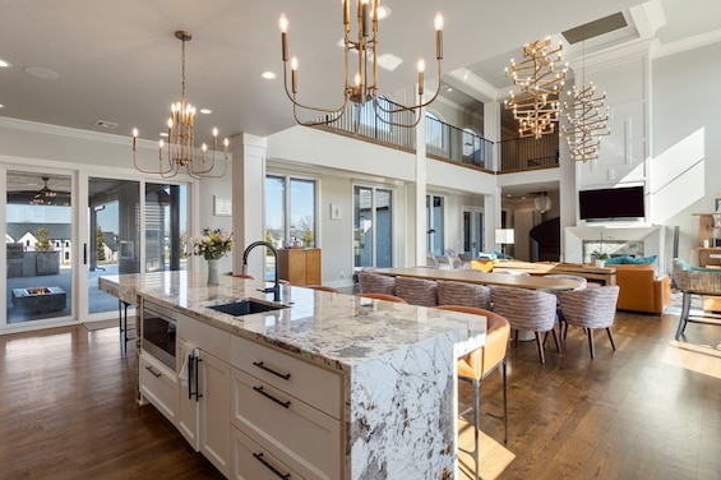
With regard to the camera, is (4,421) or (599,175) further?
(599,175)

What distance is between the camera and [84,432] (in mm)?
2416

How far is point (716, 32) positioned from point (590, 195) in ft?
12.2

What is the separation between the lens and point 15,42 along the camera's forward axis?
2.78 m

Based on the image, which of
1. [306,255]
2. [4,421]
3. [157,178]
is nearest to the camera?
[4,421]

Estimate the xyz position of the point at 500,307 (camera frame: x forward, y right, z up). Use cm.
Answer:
(394, 137, -65)

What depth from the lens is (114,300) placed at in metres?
5.69

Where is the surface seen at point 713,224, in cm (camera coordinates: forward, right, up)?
(788, 678, 31)

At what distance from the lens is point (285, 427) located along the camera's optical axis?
4.79 feet

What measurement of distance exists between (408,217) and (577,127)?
374 cm

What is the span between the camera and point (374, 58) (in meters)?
1.85

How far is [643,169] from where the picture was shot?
8.51 m

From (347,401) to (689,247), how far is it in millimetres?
9699

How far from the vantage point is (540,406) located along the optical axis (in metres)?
2.88

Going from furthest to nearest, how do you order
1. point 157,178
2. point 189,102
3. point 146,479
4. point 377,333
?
point 157,178 > point 189,102 > point 146,479 > point 377,333

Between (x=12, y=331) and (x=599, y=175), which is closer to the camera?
(x=12, y=331)

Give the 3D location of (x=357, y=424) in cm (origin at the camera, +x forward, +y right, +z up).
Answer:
(123, -1, -57)

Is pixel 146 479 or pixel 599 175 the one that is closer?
pixel 146 479

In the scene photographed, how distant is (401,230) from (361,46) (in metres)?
8.25

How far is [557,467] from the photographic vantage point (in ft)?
7.01

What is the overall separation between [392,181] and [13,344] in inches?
290

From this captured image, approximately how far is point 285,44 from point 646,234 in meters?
9.32

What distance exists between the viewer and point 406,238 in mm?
10022
